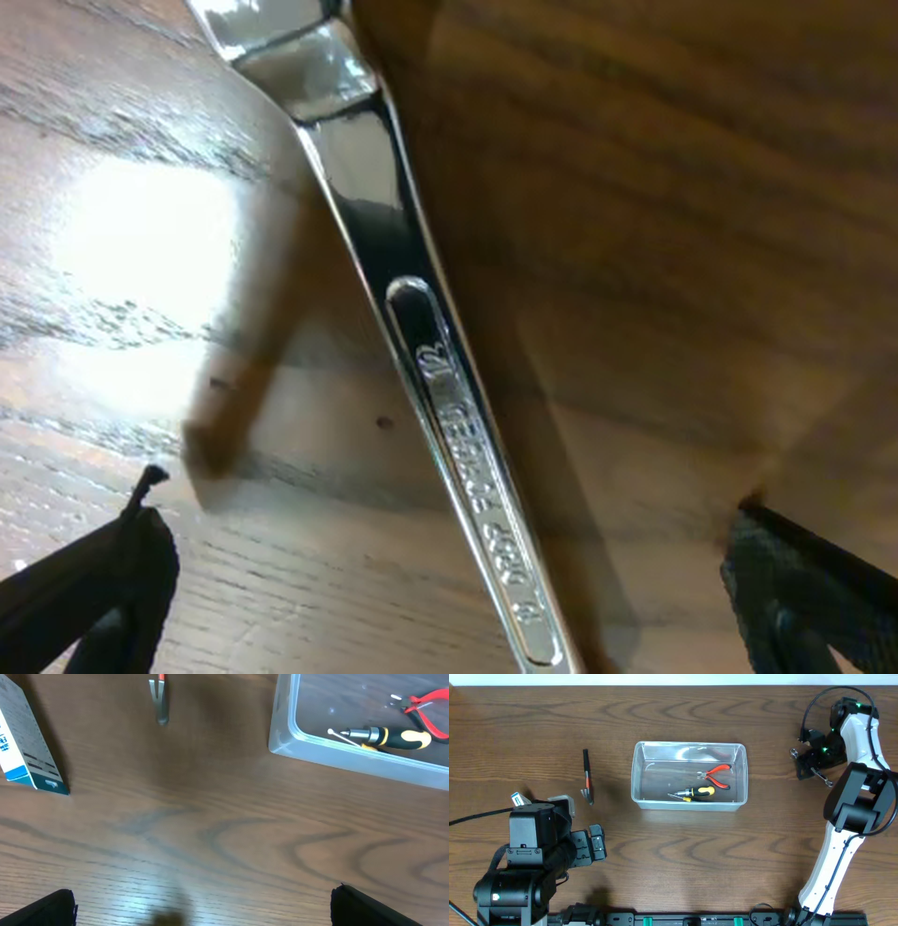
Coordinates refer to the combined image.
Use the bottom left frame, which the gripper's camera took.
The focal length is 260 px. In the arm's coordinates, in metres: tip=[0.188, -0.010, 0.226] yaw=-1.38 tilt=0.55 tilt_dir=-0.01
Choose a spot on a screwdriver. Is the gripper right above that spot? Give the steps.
Screwdriver: at (381, 738)
Where the gripper would land: (180, 849)
Offset right in the image ≈ 0.272 m
Offset up in the image ≈ 0.152 m
Image right, in the arm's axes = (cos(yaw), sin(yaw)) = (cos(-1.38), sin(-1.38)) = (0.190, -0.982)
Image up, in the arm's axes = (-sin(yaw), cos(yaw)) = (0.982, 0.190)
Move = offset right * image right + offset up * image up = 0.272 * (0.190, -0.982) + 0.152 * (0.982, 0.190) = (0.201, -0.238) m
Goal = tip + move = (0.188, -0.010) + (0.201, -0.238) = (0.389, -0.248) m
Length of the move = sqrt(0.201^2 + (-0.238)^2) = 0.312 m
Lined up (within 0.02 m)? 0.312 >= 0.02, so no
